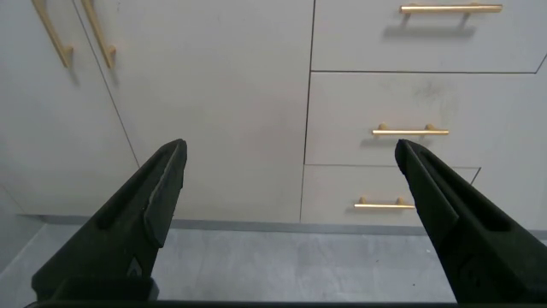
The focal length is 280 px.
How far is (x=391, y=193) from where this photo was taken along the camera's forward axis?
652 millimetres

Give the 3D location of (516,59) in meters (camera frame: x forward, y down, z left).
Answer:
(0.460, -0.158, -0.403)

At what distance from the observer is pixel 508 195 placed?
2.132ft

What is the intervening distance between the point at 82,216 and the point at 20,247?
22.8 cm

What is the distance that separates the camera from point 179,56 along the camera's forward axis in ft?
1.573

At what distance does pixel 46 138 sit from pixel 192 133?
1.102 feet

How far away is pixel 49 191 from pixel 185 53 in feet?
1.852

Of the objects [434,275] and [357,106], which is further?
[434,275]

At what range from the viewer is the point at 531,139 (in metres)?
0.554

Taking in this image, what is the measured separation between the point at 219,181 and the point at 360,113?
347mm

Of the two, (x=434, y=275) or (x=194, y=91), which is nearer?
(x=194, y=91)

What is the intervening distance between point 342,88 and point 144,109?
1.253 ft

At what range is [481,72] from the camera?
1.554 ft

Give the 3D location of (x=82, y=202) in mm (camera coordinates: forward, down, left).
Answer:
(747, 126, 507)

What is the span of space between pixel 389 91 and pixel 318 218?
360 millimetres

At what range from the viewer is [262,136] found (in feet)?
1.862

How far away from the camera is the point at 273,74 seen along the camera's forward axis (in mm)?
487

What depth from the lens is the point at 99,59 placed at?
49.8 cm

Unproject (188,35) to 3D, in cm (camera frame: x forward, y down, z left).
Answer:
(45.8, -19.6, 13.7)

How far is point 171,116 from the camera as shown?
0.558 metres
